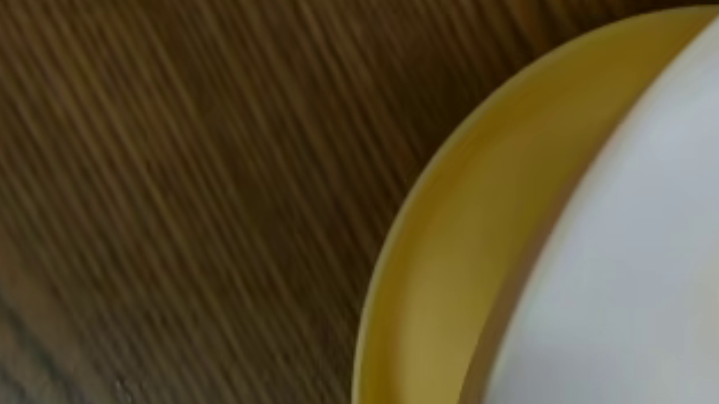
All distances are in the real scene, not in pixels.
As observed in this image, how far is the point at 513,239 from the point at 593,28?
0.202ft

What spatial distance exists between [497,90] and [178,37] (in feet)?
0.262

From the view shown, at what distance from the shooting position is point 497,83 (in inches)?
7.68

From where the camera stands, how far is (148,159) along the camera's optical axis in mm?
188

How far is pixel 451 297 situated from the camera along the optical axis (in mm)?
185

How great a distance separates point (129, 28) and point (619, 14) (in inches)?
4.88

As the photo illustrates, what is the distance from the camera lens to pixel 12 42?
0.188 m

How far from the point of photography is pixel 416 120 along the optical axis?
193 mm

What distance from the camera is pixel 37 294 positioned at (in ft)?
0.605

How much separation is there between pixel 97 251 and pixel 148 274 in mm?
13

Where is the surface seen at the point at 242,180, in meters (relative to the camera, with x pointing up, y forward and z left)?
(0.005, 0.189, 0.028)

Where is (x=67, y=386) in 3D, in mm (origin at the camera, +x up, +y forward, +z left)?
(-45, 184, 69)

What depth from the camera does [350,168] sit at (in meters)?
0.191

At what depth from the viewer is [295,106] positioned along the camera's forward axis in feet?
0.627

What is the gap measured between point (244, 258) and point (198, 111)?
0.037 m

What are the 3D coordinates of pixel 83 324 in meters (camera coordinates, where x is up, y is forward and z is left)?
(-0.030, 0.185, 0.065)

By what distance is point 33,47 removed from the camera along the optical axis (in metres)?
0.188
